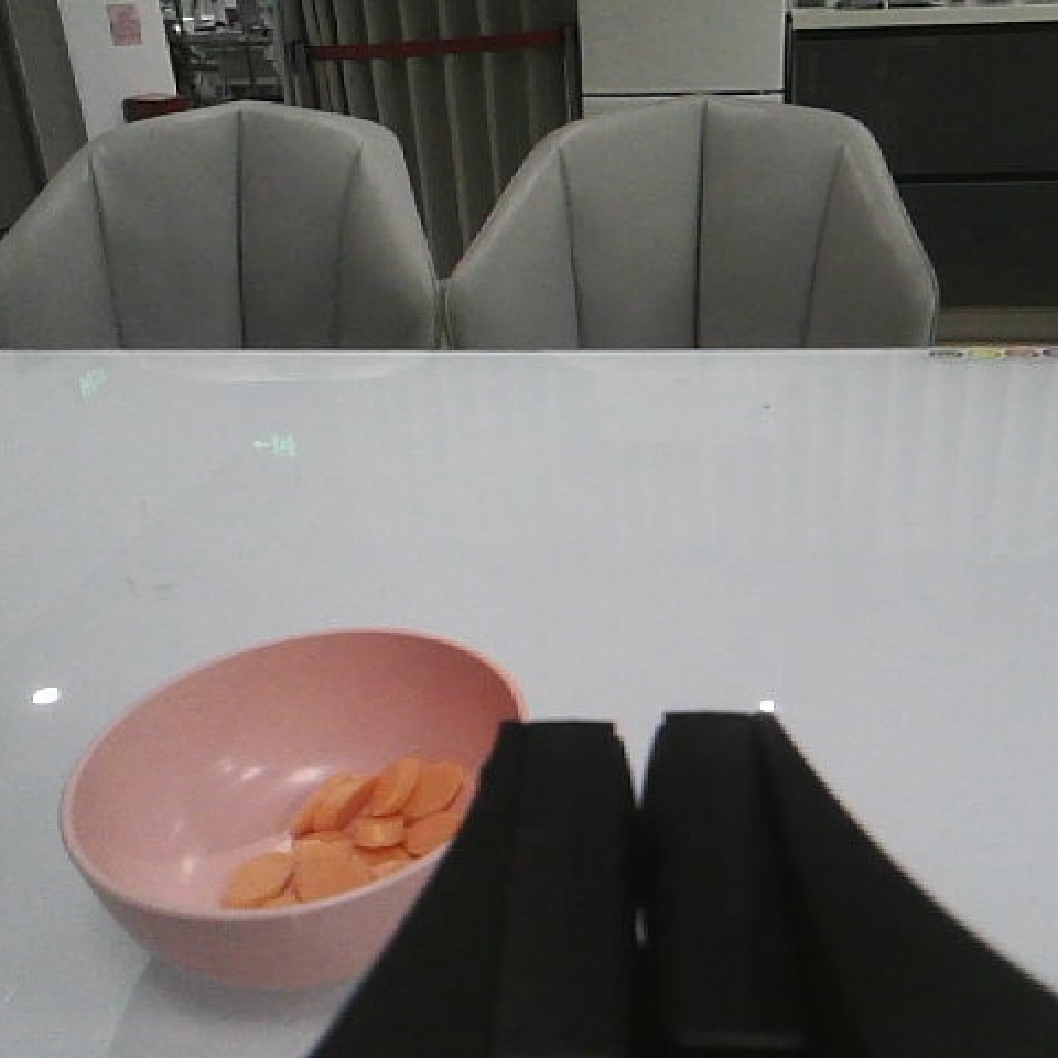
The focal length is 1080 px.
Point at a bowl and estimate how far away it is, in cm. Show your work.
Position in the image: (195, 781)
Opposite edges: (172, 962), (361, 631)
Apparent size = sqrt((361 - 172)^2 + (962 - 631)^2) = 381 px
Real size ≈ 12.6 cm
Distance from the camera = focal length * real size / apparent size = 1080 * 12.6 / 381 = 35.7 cm
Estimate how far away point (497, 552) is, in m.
0.570
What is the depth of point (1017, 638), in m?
0.480
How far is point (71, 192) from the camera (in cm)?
114.7
